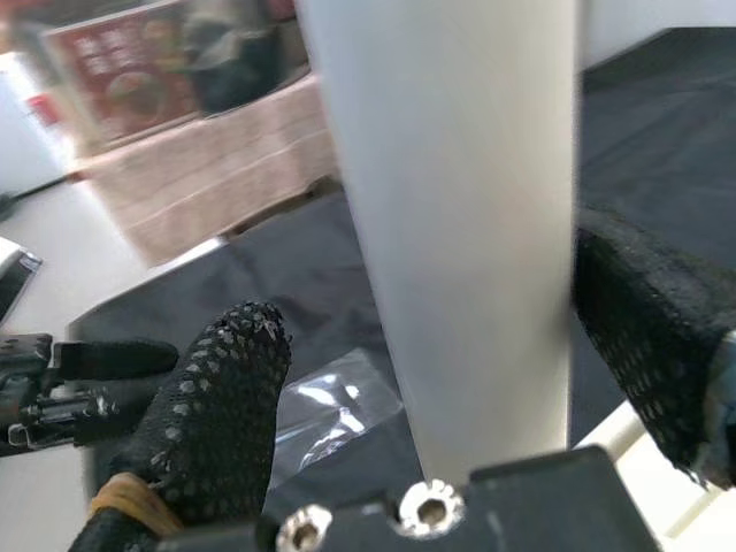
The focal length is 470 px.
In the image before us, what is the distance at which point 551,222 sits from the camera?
6.9 cm

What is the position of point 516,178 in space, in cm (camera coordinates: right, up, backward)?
(2.0, 1.3, -6.4)

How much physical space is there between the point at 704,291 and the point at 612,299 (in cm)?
1.4

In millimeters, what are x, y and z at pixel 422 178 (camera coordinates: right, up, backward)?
(7, 12, -63)

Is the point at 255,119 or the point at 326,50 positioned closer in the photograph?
the point at 326,50

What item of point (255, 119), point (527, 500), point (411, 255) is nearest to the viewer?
point (527, 500)

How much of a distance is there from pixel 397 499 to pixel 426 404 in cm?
3.4

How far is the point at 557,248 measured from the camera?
0.073 meters

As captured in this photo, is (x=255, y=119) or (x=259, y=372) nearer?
(x=259, y=372)

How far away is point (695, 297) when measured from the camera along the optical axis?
63mm

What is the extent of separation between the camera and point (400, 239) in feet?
0.231

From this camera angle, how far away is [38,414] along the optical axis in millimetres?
219

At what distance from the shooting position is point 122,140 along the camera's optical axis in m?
0.551

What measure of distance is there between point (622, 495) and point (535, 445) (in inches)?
1.92

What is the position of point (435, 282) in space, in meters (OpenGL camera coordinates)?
(0.010, -0.002, -0.072)

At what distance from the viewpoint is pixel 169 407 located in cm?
7.0

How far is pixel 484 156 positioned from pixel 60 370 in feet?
0.844

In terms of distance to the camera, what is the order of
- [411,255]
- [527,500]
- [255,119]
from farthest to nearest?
1. [255,119]
2. [411,255]
3. [527,500]

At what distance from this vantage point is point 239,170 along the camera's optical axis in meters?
0.621

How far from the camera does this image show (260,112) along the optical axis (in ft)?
1.968

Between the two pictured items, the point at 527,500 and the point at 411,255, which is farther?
the point at 411,255

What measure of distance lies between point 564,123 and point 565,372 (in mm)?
51

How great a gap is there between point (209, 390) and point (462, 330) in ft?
0.137
